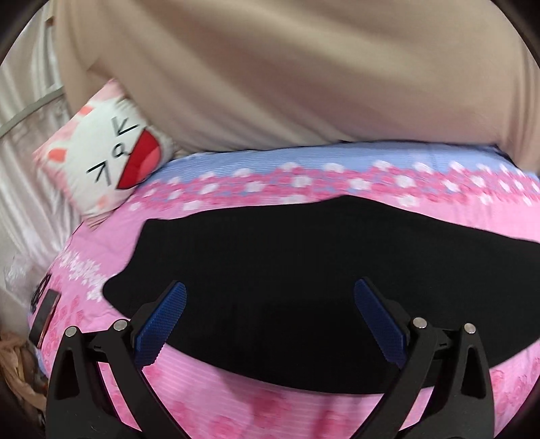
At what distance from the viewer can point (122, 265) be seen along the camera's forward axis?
0.292 meters

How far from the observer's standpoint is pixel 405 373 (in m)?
0.039

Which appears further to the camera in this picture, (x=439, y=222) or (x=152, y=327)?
(x=439, y=222)

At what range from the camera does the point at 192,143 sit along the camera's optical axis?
1.726 ft

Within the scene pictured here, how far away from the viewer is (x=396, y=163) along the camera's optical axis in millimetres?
351

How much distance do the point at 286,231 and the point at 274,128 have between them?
0.277 m

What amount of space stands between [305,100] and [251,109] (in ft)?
0.400

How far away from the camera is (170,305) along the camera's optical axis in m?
0.091

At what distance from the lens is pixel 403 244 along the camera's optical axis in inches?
8.10

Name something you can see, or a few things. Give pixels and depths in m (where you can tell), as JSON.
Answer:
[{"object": "pink flowered bedsheet", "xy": [236, 405]}, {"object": "white cat-face pillow", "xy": [111, 162], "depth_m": 0.412}]

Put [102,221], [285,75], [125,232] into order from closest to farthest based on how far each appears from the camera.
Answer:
[285,75]
[125,232]
[102,221]

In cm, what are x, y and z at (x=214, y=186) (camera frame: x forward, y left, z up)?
(42.1, 11.3, 7.0)

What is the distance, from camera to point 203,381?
150 mm

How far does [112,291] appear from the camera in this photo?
0.771 feet

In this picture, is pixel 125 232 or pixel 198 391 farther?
pixel 125 232

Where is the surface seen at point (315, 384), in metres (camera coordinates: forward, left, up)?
(0.130, -0.039, -0.138)

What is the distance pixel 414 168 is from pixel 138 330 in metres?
0.456

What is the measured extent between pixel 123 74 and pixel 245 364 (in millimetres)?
678
